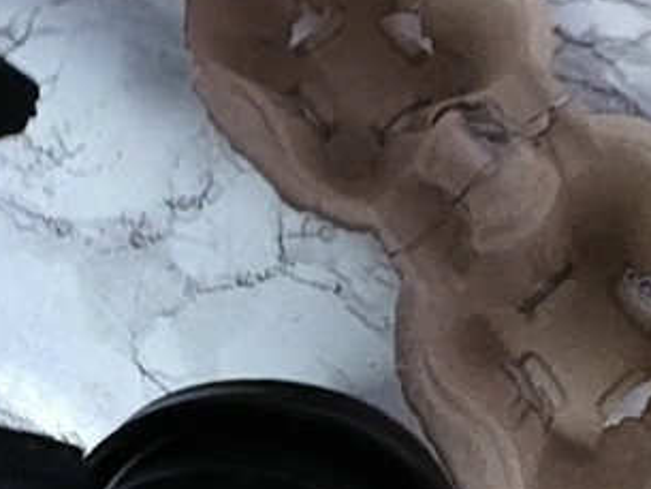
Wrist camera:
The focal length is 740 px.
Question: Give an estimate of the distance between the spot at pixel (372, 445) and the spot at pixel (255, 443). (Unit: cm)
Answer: I get 1.9 centimeters.

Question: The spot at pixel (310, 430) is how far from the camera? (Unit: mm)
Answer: Estimated at 116 millimeters.

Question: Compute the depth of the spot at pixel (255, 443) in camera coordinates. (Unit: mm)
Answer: The depth is 114 millimeters.

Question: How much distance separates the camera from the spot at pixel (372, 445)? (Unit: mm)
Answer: Roughly 116 millimeters.

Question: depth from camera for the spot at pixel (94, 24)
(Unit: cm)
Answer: Around 26.1 centimeters.

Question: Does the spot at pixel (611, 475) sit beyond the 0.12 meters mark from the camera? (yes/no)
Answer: yes

